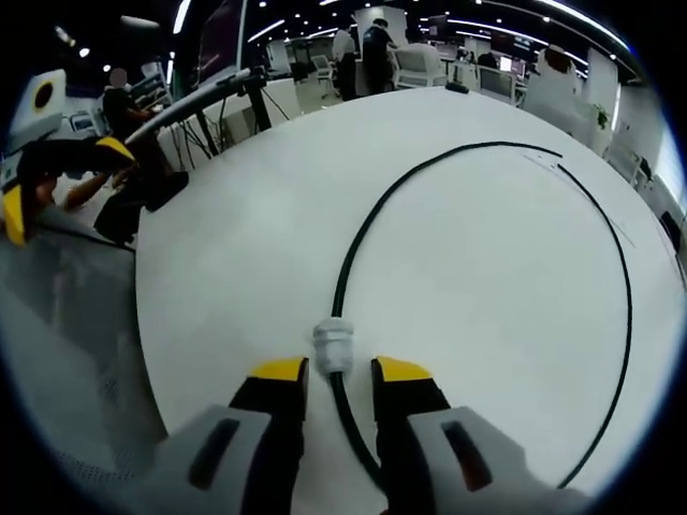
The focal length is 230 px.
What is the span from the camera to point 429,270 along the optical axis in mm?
160

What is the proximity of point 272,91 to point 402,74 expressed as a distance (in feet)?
5.080

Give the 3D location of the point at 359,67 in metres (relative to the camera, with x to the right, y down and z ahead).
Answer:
(0.274, -3.147, 2.712)

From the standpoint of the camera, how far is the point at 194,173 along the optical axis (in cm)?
34.9

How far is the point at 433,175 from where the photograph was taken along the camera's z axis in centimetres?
23.7

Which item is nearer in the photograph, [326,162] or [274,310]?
[274,310]

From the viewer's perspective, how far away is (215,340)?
14.2 centimetres

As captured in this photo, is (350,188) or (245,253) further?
(350,188)

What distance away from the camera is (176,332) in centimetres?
14.8

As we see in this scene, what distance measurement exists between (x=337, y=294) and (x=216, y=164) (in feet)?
1.199

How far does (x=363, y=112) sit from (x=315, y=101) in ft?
13.420

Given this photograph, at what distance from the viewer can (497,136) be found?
32.1cm

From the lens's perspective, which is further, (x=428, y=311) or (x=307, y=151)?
(x=307, y=151)

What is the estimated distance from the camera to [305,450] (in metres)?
0.093

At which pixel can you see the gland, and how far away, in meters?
(332,347), 0.119 meters

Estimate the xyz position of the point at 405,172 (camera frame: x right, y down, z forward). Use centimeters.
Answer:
(7.4, -10.2, 24.6)

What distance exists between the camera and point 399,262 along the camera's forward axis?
0.168m

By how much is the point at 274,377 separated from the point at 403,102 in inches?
24.88
